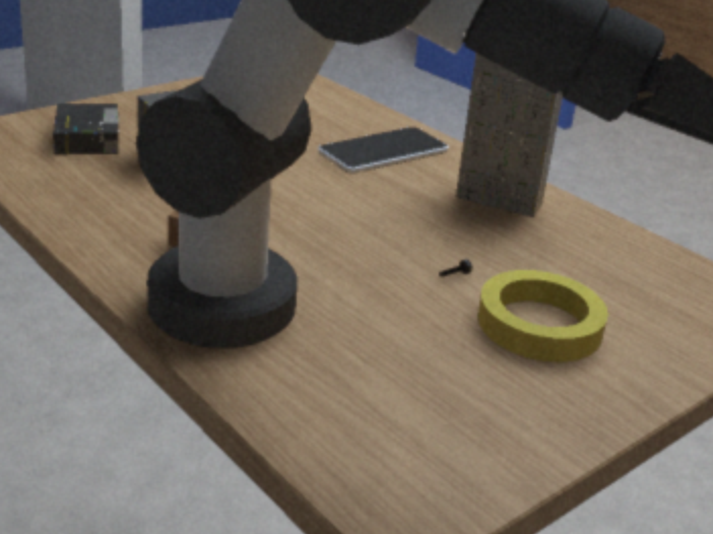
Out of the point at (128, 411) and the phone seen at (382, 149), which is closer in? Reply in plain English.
The phone seen at (382, 149) is the nearer one.

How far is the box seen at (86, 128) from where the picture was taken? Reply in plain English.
108.9 cm, roughly.

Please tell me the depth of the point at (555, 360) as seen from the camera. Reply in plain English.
Looks like 82.4 cm.

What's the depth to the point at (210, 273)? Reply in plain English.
Around 78.9 cm.

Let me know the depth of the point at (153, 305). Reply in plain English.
Roughly 80.6 cm from the viewpoint.

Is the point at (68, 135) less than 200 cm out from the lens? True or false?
True

